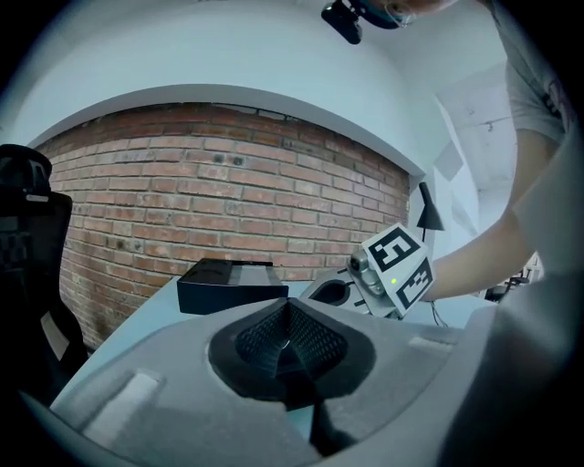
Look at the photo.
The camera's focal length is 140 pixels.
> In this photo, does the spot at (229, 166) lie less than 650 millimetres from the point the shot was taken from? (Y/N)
Y
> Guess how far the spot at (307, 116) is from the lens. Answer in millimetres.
~450 millimetres
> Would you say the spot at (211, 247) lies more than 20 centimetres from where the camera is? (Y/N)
Y
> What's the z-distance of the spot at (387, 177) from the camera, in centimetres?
~69.3 centimetres
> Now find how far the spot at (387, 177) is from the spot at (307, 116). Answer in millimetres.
~585 millimetres
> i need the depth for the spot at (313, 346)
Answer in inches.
~2.7 inches
